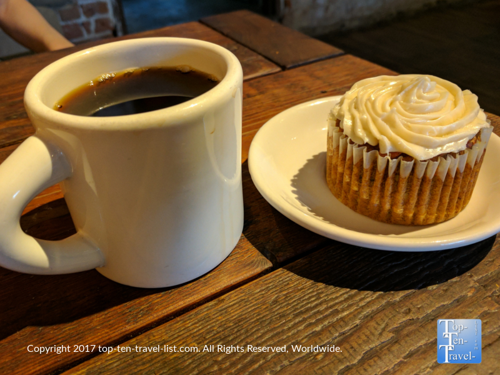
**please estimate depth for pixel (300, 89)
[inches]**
Approx. 14.1 inches

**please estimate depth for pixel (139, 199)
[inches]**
Approx. 7.5 inches

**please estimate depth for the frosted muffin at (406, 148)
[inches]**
Approx. 9.7 inches

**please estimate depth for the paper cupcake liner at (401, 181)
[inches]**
Approx. 10.1 inches

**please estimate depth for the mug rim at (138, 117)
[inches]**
Approx. 7.0 inches

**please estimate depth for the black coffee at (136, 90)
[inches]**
Approx. 9.1 inches

